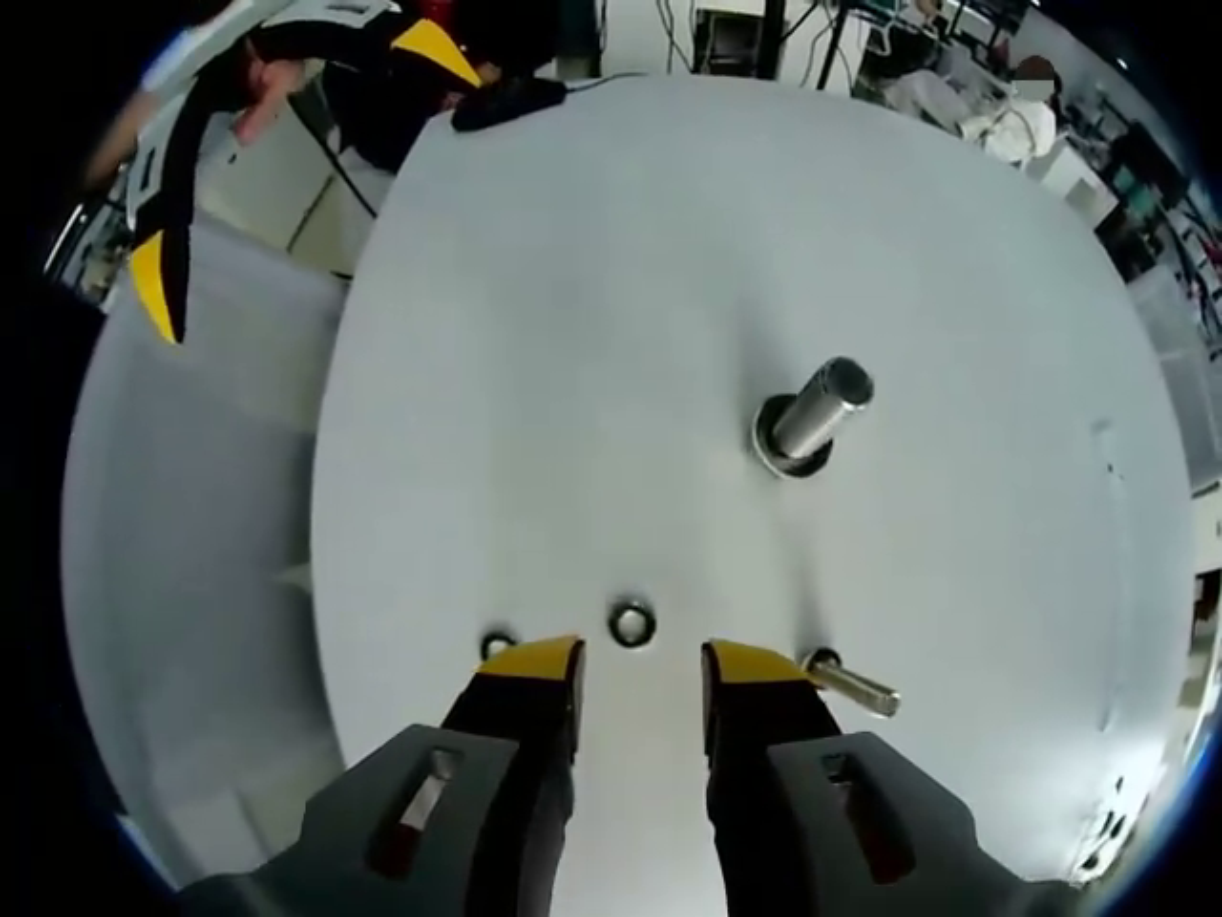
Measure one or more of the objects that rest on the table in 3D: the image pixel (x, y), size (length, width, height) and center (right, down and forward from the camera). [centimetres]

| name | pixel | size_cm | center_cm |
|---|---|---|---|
| large metal bolt | [793, 436] | [3.2, 2.3, 6.5] | [6.7, -1.1, 13.2] |

